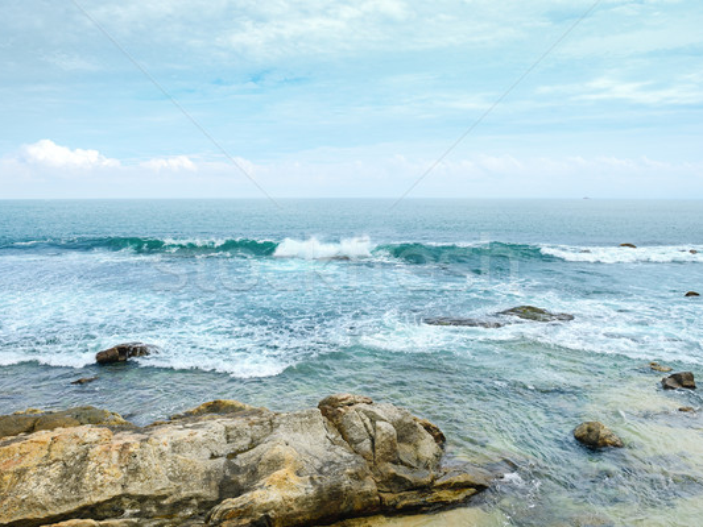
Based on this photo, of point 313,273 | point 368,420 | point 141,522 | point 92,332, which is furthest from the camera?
point 313,273

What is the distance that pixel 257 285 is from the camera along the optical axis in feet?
84.4

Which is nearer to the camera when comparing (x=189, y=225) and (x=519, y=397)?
(x=519, y=397)

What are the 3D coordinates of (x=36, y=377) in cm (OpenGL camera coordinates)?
(-917, -332, -1282)

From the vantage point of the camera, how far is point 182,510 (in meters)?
5.89

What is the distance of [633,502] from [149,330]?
15.7 m

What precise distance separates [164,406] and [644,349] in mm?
14715

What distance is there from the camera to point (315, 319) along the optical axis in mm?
18863

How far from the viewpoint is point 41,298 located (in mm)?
21442

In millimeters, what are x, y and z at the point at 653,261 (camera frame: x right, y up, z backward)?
(22863, 135, -35149)

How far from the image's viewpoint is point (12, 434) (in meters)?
7.67

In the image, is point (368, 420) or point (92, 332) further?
point (92, 332)

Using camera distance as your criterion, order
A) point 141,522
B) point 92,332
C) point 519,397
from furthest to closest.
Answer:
point 92,332 > point 519,397 > point 141,522

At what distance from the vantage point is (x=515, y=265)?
109 ft

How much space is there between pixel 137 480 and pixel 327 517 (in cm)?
265

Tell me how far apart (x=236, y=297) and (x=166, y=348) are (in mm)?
7617

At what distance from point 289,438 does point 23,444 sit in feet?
12.4

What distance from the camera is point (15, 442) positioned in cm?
641

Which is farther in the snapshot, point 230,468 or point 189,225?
point 189,225

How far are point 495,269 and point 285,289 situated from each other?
1515cm

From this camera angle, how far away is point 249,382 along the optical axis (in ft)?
41.4

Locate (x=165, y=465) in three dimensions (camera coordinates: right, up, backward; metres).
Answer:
(-2.64, -2.87, -6.32)

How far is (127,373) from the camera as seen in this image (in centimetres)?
1324
